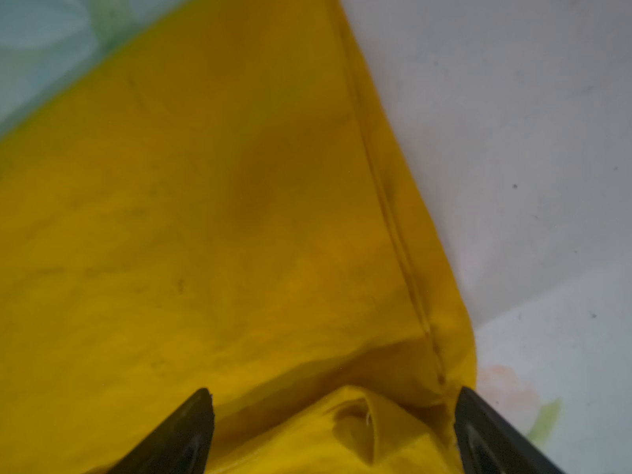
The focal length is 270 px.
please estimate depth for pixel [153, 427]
13.2 centimeters.

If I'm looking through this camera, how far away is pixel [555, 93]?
Looks like 7.8 centimeters.

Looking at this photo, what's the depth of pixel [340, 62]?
About 7.9 centimeters from the camera.

